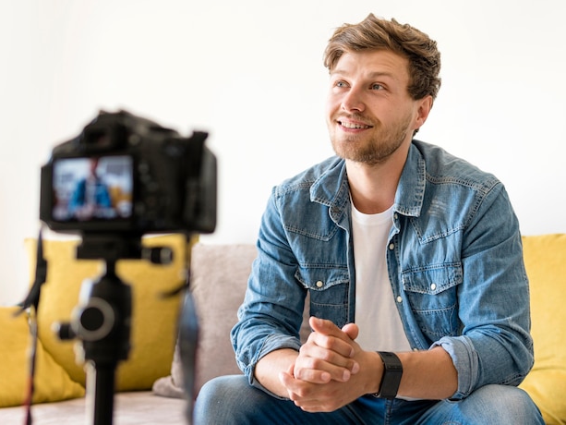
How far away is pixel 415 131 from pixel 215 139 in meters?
1.01

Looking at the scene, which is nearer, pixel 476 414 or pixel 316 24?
pixel 476 414

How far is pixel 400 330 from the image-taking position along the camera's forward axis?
1566 mm

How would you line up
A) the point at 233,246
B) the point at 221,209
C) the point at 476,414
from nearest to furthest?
1. the point at 476,414
2. the point at 233,246
3. the point at 221,209

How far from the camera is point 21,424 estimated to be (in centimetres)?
168

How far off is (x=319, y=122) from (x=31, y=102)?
1.27 metres

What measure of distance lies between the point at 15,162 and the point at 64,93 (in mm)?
360

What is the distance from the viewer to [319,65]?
2.40m

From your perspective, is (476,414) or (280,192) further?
(280,192)

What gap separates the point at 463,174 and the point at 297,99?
1000 mm

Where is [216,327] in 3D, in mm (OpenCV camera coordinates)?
(-190, 329, 2047)

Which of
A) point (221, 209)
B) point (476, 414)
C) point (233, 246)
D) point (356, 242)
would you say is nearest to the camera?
point (476, 414)

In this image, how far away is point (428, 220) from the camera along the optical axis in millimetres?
1545

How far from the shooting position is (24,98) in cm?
289

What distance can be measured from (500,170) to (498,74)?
278 mm

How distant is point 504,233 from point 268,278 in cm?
52

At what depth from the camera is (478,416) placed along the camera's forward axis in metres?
1.28

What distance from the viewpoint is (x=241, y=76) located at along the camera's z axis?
2.58 meters

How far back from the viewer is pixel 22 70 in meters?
2.88

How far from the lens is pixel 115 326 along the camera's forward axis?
0.77 meters

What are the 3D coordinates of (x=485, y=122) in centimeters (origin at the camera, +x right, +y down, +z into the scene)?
(59, -26, 209)

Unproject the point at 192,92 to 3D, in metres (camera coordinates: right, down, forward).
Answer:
(-0.34, -0.45, 2.69)
